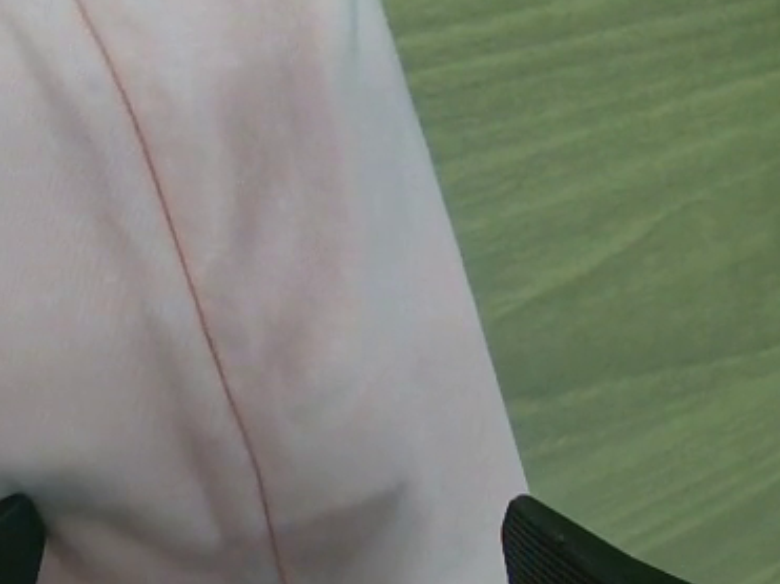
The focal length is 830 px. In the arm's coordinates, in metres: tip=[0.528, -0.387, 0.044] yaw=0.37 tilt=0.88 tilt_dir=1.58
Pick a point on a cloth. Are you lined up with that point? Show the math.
Cloth: pixel (34, 194)
Going straight down, the gripper lands at: (238, 499)
Gap right in the image ≈ -0.038 m
Gap up in the image ≈ 0.058 m
Image right, in the arm's axes = (cos(yaw), sin(yaw)) = (cos(0.37), sin(0.37)) = (0.932, 0.362)
Image up, in the arm's axes = (-sin(yaw), cos(yaw)) = (-0.362, 0.932)
Move = gap right * image right + gap up * image up = -0.038 * (0.932, 0.362) + 0.058 * (-0.362, 0.932) = (-0.056, 0.040) m
Goal = tip + move = (0.528, -0.387) + (-0.056, 0.040) = (0.472, -0.347) m
Length of the move = sqrt((-0.056)^2 + 0.040^2) = 0.069 m
Lined up (within 0.02 m)? 0.069 >= 0.02, so no
